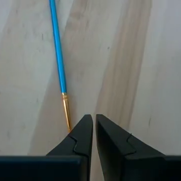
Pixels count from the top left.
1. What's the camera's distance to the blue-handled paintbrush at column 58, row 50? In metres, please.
roughly 0.133m
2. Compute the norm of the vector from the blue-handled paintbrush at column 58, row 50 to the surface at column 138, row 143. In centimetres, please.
roughly 9.6cm
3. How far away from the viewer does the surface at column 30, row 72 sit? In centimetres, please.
roughly 12.9cm
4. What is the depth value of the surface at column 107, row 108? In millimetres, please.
roughly 144mm
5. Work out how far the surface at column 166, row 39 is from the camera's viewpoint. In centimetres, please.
roughly 16.5cm
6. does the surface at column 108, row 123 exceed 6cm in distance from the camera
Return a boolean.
true
